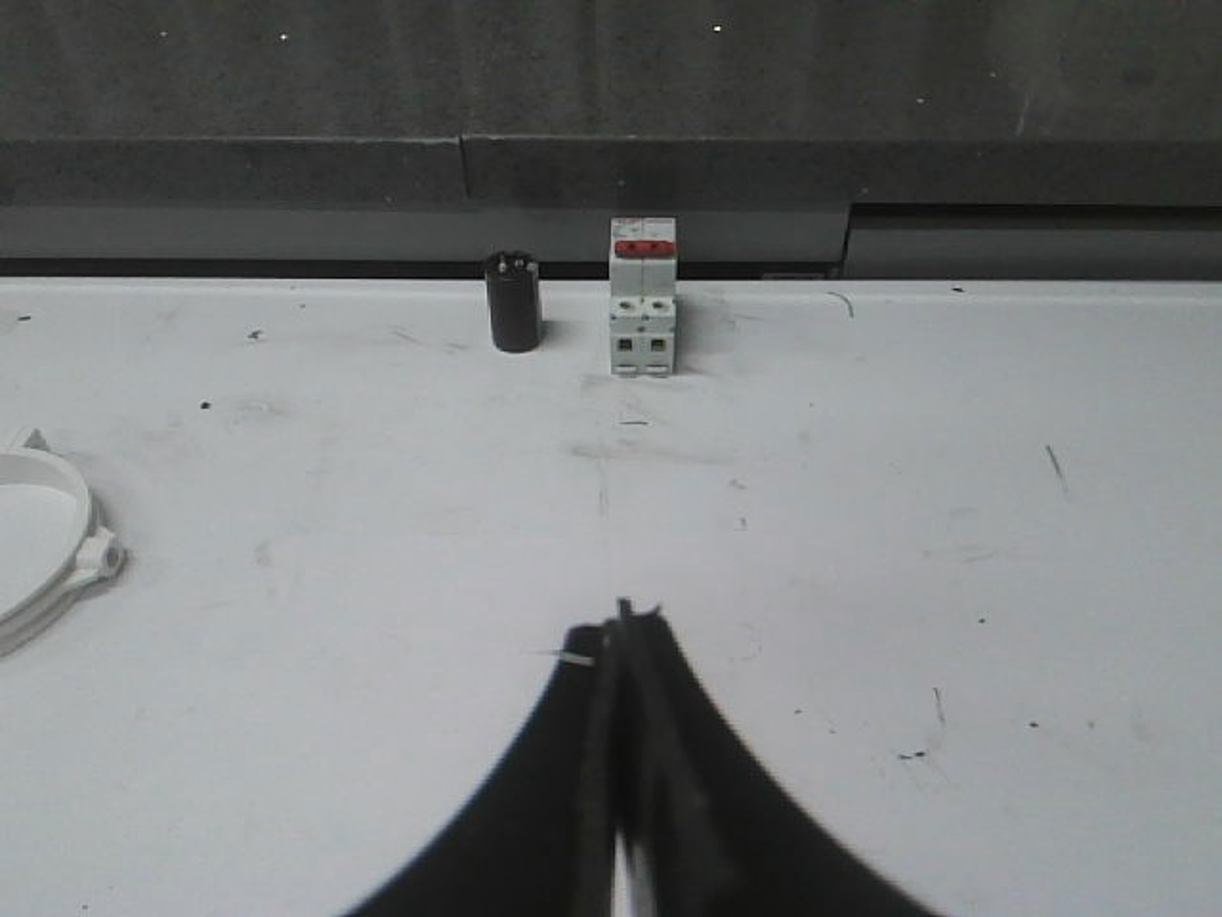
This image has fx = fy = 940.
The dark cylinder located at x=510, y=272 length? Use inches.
2.3 inches
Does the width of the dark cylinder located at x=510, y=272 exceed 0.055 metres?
no
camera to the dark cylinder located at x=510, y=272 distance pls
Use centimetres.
50.6 centimetres
